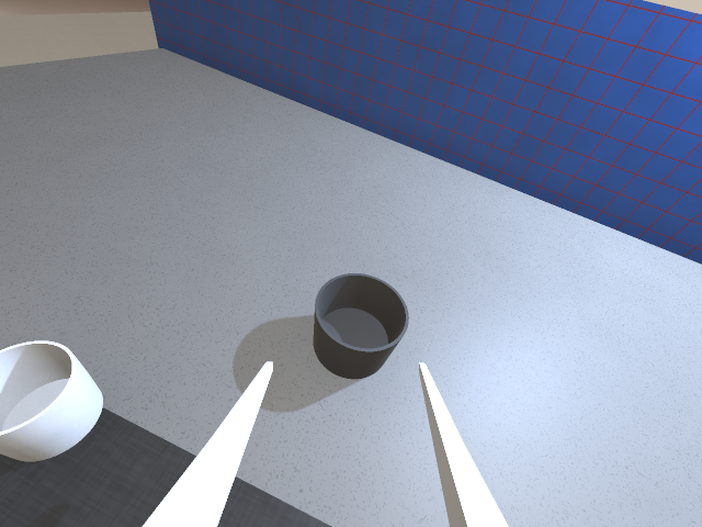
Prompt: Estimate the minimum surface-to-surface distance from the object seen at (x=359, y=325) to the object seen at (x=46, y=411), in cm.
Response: 12.4

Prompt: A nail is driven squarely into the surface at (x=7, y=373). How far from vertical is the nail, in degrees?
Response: 89

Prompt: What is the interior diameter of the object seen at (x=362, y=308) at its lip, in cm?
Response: 6.0

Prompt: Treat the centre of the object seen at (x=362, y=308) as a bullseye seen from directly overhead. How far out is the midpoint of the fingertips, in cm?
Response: 6.3

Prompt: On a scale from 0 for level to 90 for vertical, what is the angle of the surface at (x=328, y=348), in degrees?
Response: 86

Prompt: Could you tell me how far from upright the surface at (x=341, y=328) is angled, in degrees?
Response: 90

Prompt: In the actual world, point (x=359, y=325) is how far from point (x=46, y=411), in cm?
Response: 17.8

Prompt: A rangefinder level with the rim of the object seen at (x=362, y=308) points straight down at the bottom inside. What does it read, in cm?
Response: 3.6

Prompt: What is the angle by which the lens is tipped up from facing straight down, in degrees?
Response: 46

